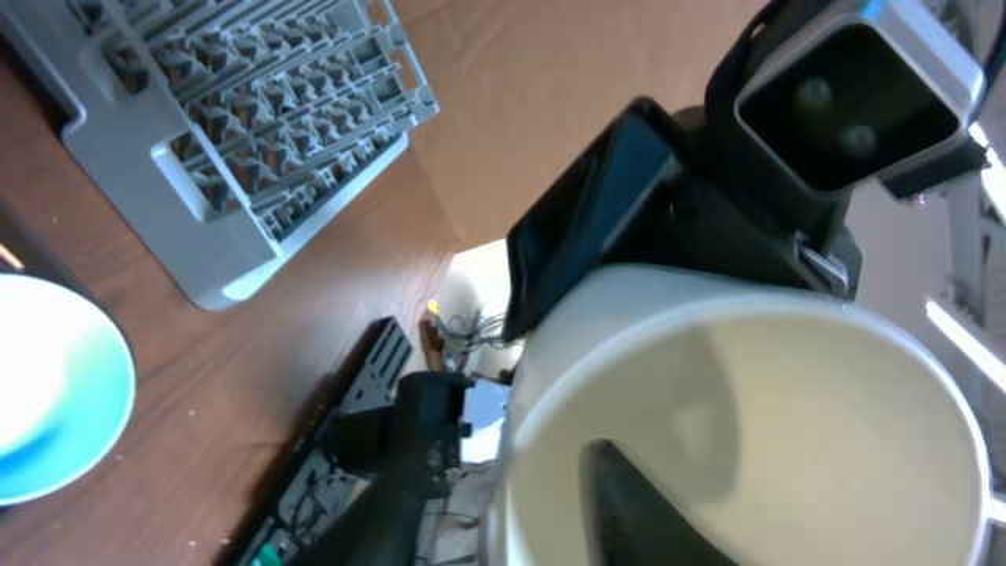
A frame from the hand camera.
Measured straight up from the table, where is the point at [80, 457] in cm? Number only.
4.1
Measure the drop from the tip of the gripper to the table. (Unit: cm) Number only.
34.2
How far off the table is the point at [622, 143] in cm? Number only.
37.7
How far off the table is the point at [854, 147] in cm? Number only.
43.5
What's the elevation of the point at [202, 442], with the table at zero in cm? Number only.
0.0
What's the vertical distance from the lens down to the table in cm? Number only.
38.2
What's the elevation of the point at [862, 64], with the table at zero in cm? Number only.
43.7
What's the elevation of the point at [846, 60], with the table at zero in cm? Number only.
43.5
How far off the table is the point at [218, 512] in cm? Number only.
0.0
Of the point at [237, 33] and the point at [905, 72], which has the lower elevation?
point at [237, 33]
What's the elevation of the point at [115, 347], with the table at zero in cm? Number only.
4.7
